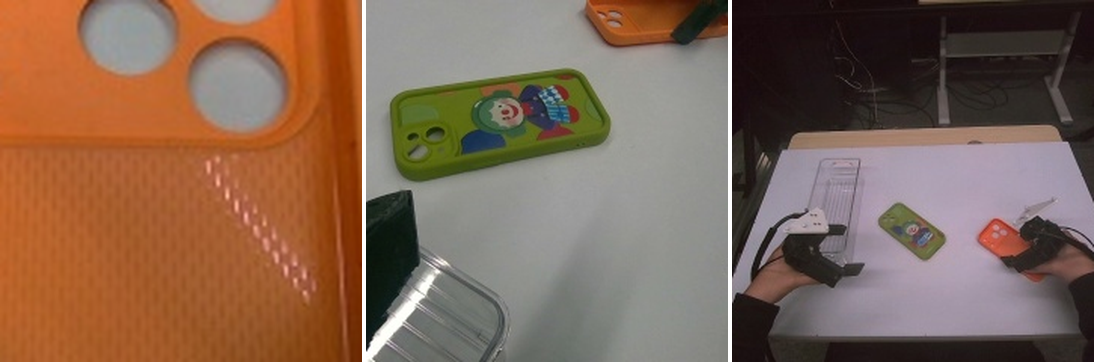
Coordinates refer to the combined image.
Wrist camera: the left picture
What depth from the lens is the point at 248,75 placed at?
103mm

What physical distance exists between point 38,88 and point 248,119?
0.030 meters

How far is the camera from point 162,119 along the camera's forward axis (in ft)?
0.319

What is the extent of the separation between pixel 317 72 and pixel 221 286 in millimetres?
34

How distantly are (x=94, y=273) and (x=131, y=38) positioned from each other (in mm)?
36

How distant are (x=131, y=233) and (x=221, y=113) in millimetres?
23

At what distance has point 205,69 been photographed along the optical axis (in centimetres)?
10.3

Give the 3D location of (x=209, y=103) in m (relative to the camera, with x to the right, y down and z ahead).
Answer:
(0.003, -0.011, 0.101)

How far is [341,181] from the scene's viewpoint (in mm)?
97

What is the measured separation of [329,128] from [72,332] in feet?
0.149

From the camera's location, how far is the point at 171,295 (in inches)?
3.51

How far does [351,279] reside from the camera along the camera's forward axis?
9.3cm

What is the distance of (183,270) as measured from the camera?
0.298 feet

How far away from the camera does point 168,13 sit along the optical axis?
0.104 m

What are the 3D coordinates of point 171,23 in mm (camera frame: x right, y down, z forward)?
(-2, -23, 104)

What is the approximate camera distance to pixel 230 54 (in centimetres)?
10.4

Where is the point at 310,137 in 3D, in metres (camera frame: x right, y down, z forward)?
(0.017, -0.006, 0.100)
